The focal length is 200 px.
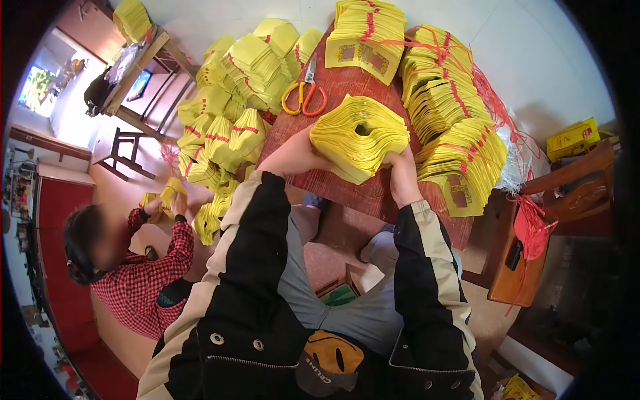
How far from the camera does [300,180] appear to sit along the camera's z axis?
0.481m

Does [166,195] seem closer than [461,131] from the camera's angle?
No

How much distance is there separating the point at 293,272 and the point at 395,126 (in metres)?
0.364

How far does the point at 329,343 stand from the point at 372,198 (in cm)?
33.0

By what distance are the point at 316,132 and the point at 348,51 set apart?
1.007ft

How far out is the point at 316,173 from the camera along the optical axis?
481 millimetres

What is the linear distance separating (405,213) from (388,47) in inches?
15.12

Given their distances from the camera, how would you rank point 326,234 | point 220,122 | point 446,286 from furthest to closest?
point 326,234 → point 220,122 → point 446,286

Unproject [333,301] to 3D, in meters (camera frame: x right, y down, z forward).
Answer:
(0.058, 0.305, 0.571)

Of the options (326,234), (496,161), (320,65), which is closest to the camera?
(496,161)

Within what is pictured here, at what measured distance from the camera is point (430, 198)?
0.460 meters

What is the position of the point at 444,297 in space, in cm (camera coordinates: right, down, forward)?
(23.0, 16.9, 27.6)

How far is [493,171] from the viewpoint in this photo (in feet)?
1.071

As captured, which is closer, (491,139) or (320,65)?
(491,139)

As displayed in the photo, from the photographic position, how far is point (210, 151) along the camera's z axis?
2.371 ft

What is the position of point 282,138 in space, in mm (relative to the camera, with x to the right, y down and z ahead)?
(-81, -161, 495)

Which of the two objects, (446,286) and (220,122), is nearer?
(446,286)

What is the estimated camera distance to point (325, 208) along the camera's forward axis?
91.1cm

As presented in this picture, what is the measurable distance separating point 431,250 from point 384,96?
41.3 cm

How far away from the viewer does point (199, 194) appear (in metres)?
0.996

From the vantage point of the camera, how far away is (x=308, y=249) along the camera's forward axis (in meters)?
0.924

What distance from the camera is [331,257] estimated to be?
917 millimetres

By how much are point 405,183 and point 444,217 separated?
0.691 feet
